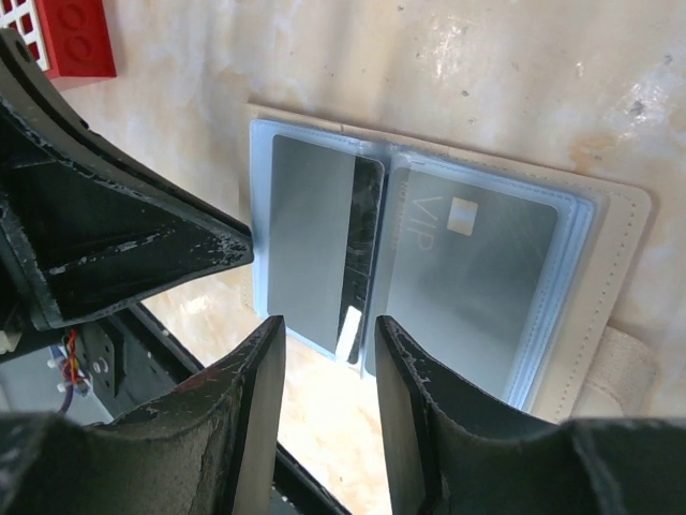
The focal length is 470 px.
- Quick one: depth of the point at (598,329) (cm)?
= 13.8
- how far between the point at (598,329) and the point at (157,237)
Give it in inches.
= 6.3
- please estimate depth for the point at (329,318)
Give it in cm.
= 20.0
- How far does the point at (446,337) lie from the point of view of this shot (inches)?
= 6.5
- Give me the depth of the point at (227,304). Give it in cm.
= 26.1
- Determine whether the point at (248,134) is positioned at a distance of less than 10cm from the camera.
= No
